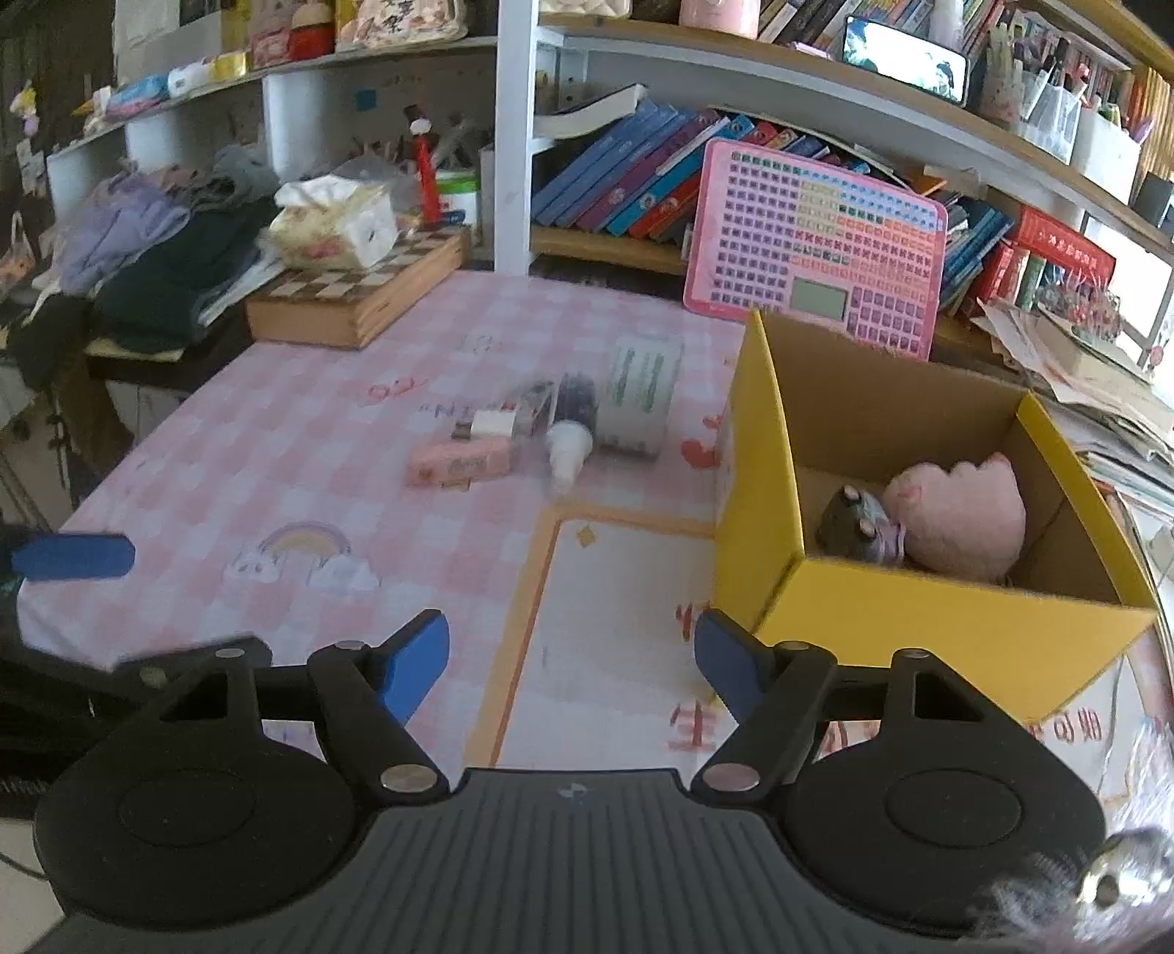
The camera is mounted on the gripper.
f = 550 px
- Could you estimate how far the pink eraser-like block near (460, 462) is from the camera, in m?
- About 0.357 m from the camera.
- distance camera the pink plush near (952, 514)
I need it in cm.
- Maybe 29.2 cm.
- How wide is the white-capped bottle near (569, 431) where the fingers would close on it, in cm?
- Probably around 3.2 cm.
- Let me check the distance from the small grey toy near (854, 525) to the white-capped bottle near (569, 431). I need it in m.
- Around 0.194 m.
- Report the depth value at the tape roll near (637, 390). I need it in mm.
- Somewhere near 347 mm.
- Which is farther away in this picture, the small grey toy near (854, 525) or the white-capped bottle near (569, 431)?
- The white-capped bottle is the more distant one.
